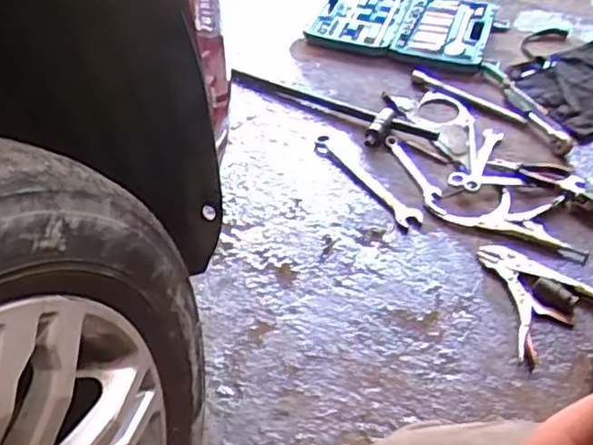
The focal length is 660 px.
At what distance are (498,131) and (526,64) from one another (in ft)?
0.741

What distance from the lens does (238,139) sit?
121.0 cm

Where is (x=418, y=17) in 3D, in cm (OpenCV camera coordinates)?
(25.7, -43.0, 138.1)

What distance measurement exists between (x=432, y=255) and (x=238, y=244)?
0.303m

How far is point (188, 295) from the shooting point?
489mm

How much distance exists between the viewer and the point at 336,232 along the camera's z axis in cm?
106.1

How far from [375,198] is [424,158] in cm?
12.9

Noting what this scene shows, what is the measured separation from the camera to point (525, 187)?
109.3 centimetres

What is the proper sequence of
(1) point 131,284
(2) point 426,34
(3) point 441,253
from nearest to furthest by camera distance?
(1) point 131,284
(3) point 441,253
(2) point 426,34

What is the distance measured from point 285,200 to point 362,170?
0.499 ft

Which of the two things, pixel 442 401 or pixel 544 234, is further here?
pixel 544 234

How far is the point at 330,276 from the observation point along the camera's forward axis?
39.23 inches

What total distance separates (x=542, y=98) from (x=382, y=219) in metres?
0.424

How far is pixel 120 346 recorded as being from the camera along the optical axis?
1.427 feet

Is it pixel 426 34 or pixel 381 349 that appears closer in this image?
pixel 381 349

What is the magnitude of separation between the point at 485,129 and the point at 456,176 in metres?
0.146

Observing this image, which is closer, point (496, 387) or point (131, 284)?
point (131, 284)

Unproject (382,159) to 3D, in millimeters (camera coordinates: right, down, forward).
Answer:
(151, -112, 1160)

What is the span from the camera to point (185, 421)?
1.790 feet

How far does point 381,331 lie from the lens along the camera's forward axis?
92.2cm

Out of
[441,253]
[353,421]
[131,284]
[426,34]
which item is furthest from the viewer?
[426,34]

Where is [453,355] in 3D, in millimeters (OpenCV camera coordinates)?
(213, 180, 894)

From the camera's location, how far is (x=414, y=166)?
1147 millimetres
